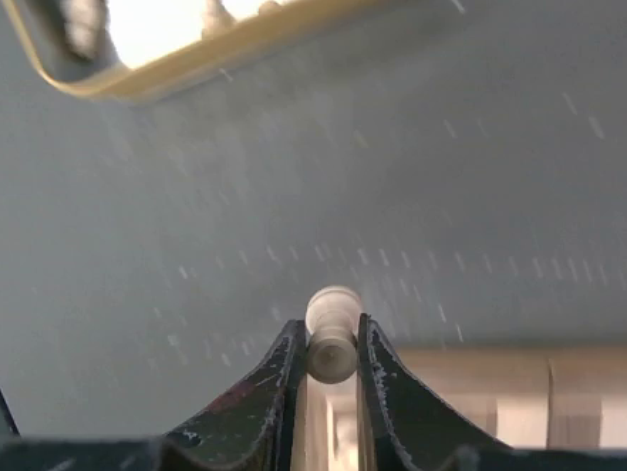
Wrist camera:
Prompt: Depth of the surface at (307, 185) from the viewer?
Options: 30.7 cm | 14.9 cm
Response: 30.7 cm

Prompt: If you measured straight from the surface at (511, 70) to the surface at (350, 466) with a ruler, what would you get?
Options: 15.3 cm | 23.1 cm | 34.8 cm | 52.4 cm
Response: 23.1 cm

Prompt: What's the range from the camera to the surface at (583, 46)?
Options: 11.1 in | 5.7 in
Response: 11.1 in

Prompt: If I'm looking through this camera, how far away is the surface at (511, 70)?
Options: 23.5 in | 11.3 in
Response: 11.3 in

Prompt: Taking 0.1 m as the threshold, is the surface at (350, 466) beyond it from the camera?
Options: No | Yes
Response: Yes

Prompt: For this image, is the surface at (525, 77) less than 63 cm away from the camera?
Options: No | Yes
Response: Yes

